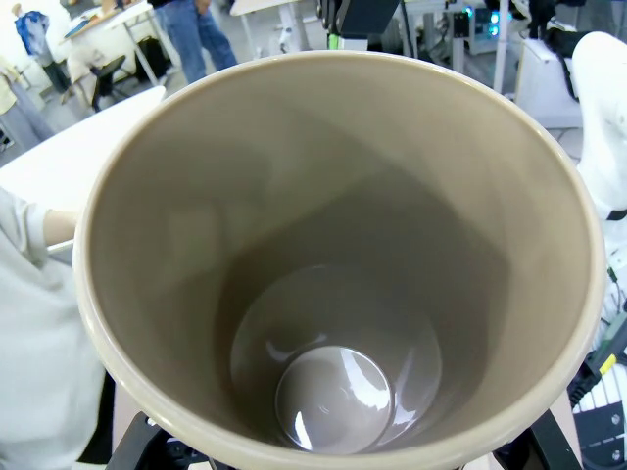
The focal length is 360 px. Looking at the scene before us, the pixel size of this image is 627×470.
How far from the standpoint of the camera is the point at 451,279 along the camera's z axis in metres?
0.100

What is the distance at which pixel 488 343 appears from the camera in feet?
0.255

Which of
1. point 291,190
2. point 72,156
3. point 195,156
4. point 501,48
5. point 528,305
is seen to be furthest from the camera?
point 501,48

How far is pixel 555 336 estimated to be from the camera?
0.049 metres

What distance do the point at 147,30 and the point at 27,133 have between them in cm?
151.5

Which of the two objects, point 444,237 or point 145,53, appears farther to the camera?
point 145,53

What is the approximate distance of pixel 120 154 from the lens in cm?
6.7

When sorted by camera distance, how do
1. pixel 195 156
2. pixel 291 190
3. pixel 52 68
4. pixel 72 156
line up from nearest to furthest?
pixel 195 156 < pixel 291 190 < pixel 72 156 < pixel 52 68

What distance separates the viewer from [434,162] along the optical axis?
0.305ft

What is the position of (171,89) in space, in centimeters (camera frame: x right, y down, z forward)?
(-127.6, -136.3, 285.0)

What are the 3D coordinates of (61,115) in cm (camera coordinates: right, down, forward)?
(-299.4, -149.1, 329.6)

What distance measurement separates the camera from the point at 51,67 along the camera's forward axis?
327.1cm

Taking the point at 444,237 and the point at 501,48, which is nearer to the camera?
the point at 444,237

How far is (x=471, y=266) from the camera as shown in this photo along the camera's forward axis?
92mm

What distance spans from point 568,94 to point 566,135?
28.0 cm

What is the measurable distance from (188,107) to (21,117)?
129.75 inches

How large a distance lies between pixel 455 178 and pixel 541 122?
207.1cm

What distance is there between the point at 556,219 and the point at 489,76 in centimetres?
243.3

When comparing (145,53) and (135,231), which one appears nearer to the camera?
(135,231)

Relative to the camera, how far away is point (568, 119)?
1540mm

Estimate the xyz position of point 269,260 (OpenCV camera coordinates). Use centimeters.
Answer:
(-1.4, 0.7, 11.8)

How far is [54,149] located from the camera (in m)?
1.020

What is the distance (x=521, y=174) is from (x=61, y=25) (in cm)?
454.3
